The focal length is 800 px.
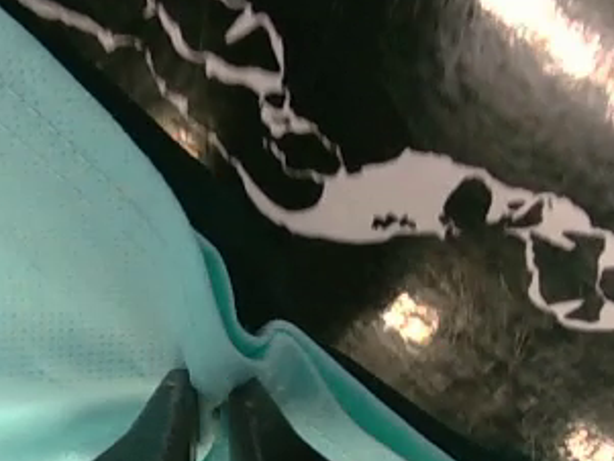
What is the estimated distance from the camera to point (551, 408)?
0.483 ft

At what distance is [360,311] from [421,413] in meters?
0.026

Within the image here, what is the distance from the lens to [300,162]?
0.126 meters

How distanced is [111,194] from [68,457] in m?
0.062

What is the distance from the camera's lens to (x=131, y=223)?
0.424 ft

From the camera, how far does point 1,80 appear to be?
119mm

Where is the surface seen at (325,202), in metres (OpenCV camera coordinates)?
(0.003, -0.004, 0.129)

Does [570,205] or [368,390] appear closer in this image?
[570,205]

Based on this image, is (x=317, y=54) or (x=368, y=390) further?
(x=368, y=390)

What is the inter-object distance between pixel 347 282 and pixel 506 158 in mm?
32

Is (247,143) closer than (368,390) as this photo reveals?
Yes

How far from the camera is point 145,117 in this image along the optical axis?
0.405 feet

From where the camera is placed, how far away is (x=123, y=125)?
0.407 ft

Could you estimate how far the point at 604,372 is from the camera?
14.3 centimetres

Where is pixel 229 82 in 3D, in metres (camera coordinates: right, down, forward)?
(-0.012, -0.022, 0.120)

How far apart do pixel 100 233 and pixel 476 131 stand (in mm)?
61

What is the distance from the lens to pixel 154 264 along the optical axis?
13.3 centimetres

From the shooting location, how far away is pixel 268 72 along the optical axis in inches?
4.68

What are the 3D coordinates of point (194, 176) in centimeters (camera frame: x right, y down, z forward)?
(-1.8, -0.9, 12.8)

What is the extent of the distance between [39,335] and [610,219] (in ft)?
0.319

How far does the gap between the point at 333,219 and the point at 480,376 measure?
0.041 m
